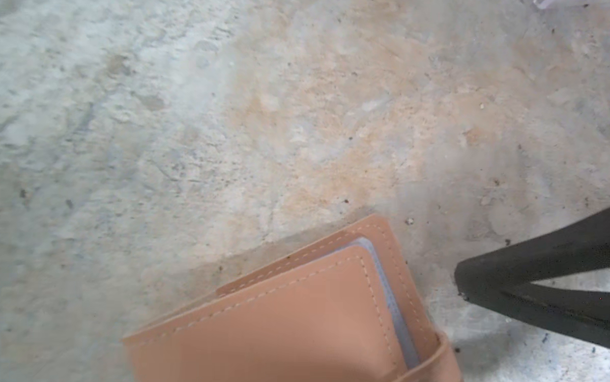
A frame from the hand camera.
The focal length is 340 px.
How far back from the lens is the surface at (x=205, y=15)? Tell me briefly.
The camera is 0.118 m from the surface at (x=205, y=15).
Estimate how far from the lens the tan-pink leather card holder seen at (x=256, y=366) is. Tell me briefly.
Estimated at 0.102 m.
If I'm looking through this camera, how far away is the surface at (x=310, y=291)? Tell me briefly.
0.109 m.
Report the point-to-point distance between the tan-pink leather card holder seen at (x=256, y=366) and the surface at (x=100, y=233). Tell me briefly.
Best guess: 0.056 m.
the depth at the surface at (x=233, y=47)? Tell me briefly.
0.117 m, roughly.
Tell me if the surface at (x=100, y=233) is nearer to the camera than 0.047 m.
No.
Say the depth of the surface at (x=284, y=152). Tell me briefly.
Approximately 0.114 m.
